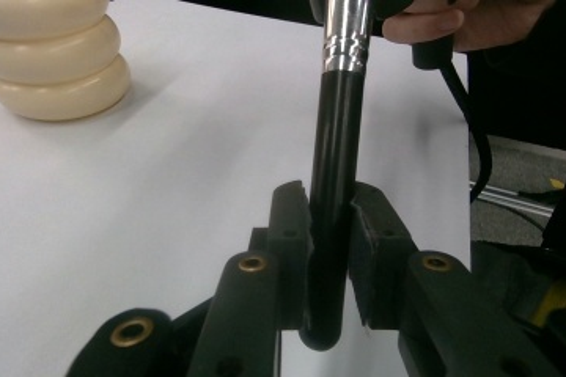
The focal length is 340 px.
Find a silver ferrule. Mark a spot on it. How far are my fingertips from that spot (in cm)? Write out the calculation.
Where the fingertips would meet: pixel (321, 211), depth ~ 11.4 cm
Silver ferrule: pixel (349, 58), depth ~ 9.0 cm
Ahead = object depth - fingertip depth = 9.0 - 11.4 = -2.4 cm
Right of the fingertips ~ 0.6 cm
Down from the fingertips ~ -4.2 cm
Distance = sqrt(ahead**2 + right**2 + down**2) = sqrt((-2.4)**2 + 0.6**2 + (-4.2)**2) = 4.9 cm
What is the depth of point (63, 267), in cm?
18.4
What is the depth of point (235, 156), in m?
0.262
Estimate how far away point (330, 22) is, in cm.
9.2
